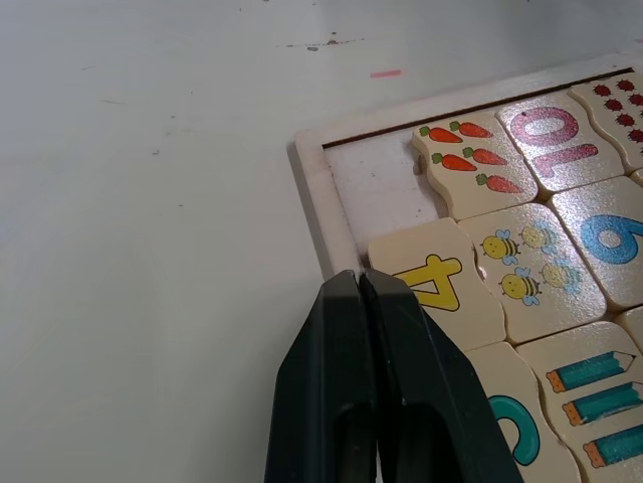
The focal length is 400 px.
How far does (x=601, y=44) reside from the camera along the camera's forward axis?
0.150 meters

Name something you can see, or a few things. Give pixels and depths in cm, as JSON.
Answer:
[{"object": "puzzle board", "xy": [313, 191], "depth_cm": 12.6}]

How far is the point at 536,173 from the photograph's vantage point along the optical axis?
0.120 m

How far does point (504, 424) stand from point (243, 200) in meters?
0.095

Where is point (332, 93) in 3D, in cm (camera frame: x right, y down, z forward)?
(0.4, -5.5, 14.7)

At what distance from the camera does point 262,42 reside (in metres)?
0.162

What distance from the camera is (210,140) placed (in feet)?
0.461

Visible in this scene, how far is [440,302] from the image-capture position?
10.4 centimetres

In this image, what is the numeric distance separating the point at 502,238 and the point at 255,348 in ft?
0.245

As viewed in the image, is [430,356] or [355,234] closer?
[430,356]

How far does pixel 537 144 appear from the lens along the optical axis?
124mm

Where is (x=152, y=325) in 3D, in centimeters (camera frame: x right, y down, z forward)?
(-4.7, 2.4, 11.1)

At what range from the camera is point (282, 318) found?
11.0 centimetres

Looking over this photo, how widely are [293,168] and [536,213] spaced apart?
0.247 feet

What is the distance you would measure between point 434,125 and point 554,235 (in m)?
0.051

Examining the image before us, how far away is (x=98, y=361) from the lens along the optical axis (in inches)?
4.23

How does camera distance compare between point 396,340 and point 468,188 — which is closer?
point 396,340

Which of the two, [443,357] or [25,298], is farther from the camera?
[25,298]
